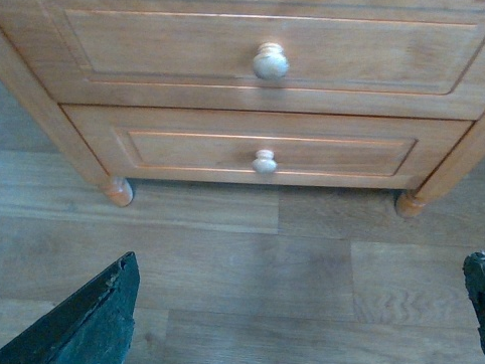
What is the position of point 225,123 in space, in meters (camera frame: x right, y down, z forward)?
(-0.015, -0.054, 0.375)

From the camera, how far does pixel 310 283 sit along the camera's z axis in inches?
21.11

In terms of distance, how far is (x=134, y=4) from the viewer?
0.844ft

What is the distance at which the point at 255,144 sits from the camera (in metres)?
0.402

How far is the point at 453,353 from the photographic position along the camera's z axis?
1.607ft

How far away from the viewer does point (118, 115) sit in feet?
1.229

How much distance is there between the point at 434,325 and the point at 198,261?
0.320 meters

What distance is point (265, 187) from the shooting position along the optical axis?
60.1 centimetres

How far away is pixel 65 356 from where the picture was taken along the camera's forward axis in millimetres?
74

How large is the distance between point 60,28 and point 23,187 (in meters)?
0.410

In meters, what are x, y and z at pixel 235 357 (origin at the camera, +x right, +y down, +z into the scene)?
(-0.009, 0.217, 0.499)

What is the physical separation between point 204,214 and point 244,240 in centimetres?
7.0

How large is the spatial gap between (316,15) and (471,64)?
4.83 inches

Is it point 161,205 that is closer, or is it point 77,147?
point 77,147

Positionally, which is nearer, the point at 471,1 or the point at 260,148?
the point at 471,1

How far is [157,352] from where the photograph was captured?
50.6 cm

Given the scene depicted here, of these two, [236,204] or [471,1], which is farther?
[236,204]
